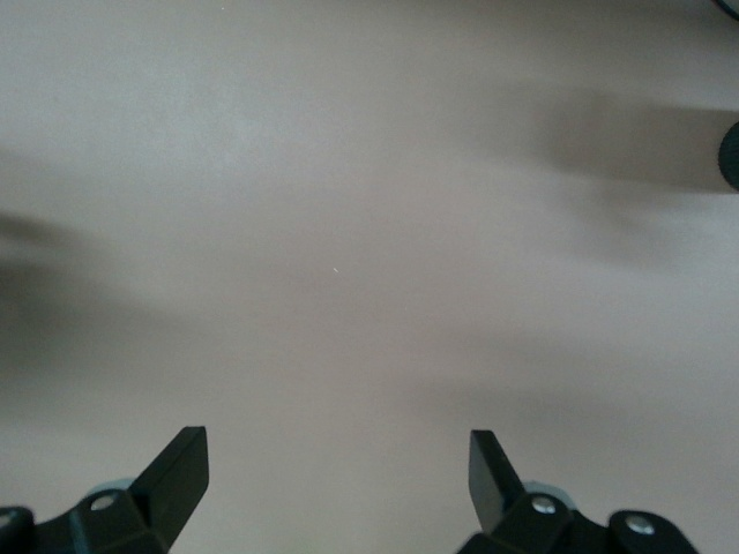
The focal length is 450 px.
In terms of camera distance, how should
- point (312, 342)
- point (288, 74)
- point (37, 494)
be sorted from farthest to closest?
point (37, 494) > point (312, 342) > point (288, 74)

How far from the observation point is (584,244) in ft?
1.816

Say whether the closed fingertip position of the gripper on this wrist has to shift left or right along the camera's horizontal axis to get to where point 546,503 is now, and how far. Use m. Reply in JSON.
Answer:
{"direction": "right", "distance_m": 0.052}

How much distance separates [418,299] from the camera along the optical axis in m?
0.569

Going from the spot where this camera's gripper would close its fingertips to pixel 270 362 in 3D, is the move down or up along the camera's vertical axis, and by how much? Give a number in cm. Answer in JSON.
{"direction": "down", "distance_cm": 5.1}

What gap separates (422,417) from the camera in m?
0.594

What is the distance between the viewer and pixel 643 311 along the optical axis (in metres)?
0.566

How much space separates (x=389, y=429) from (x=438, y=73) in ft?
1.491

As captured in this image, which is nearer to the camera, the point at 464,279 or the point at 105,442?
the point at 464,279

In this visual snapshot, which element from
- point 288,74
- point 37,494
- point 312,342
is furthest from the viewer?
point 37,494

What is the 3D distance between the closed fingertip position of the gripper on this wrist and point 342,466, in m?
0.487

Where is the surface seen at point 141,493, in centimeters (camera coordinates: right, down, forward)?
(-6.0, 5.5, 11.4)

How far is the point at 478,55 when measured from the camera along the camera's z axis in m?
0.521

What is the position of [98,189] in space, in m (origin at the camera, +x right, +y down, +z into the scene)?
(-0.343, -0.111, 0.555)

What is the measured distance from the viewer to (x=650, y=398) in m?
0.584

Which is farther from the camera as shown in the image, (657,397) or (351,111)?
(657,397)

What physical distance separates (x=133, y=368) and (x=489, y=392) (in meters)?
0.473

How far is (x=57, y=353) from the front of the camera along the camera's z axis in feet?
1.937

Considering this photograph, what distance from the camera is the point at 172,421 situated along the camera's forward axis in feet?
1.977

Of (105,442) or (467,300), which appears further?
(105,442)

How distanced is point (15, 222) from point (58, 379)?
212mm

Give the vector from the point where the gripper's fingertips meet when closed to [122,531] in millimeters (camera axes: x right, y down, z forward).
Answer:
(-44, -4, -66)

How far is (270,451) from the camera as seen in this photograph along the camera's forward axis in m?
0.607

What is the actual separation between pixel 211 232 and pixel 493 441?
50.0 centimetres

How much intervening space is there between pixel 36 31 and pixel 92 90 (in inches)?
3.50

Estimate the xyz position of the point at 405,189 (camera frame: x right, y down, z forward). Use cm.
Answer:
(4.1, -10.9, 54.8)

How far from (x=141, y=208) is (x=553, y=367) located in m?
0.565
